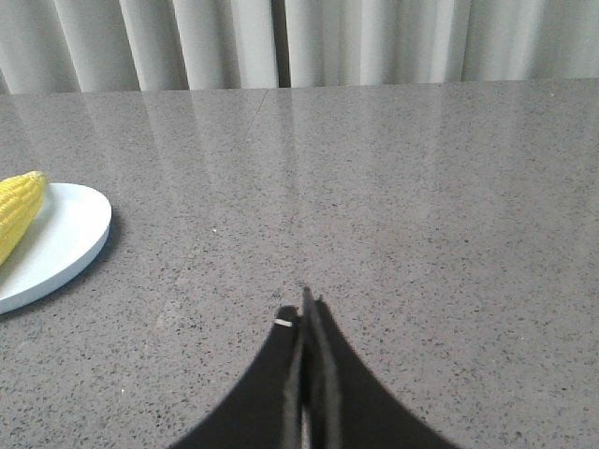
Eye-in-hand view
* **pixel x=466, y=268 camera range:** 14.1 inches
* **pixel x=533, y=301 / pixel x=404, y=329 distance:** 3.8 inches
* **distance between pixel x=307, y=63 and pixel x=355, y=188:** 13.8 inches
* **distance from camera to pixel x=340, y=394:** 2.9 inches
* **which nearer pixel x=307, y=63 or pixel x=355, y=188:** pixel x=355, y=188
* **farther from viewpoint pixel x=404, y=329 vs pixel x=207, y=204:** pixel x=207, y=204
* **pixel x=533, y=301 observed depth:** 12.9 inches
